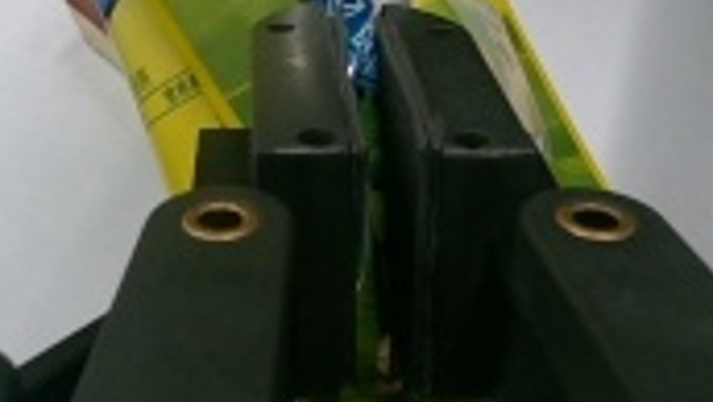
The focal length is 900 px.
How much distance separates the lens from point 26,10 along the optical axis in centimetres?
37.7

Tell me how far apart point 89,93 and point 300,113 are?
26.9cm

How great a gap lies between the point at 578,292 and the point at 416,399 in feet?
0.103

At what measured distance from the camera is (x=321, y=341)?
0.292ft

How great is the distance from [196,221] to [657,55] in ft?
0.836

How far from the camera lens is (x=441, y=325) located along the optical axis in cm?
8.9

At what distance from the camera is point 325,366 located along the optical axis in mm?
90

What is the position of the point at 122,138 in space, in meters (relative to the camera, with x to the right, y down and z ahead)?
(-0.084, -0.022, 0.317)

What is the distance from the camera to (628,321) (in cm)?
6.6

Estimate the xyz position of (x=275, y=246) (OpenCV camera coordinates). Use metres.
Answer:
(-0.007, 0.004, 0.073)

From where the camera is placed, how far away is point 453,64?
9.9 cm

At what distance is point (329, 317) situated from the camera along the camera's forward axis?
0.088 metres

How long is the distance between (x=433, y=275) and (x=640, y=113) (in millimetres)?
217

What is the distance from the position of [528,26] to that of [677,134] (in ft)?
0.223

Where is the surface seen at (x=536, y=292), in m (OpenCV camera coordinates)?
(0.014, 0.007, 0.074)

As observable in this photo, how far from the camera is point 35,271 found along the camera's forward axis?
0.285m

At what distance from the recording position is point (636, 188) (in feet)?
0.881

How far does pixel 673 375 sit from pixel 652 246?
0.62 inches
